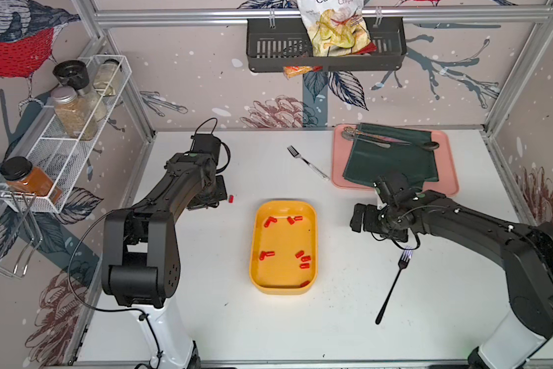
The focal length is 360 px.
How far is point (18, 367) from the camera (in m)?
0.73
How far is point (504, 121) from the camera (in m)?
1.21
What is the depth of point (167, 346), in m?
0.59
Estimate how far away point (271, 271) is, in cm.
91.4
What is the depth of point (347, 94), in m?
1.20
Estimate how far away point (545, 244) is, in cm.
51.2
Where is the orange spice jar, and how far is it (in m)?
(18, 172), 0.595 m
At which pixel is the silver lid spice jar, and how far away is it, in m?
(71, 109), 0.722 m
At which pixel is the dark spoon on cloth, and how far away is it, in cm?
(352, 132), 120.7 cm
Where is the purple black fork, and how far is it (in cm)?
(405, 257), 92.8 cm
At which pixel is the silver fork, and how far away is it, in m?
(324, 176), 1.101 m
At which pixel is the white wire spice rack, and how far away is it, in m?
(40, 182), 0.638 m
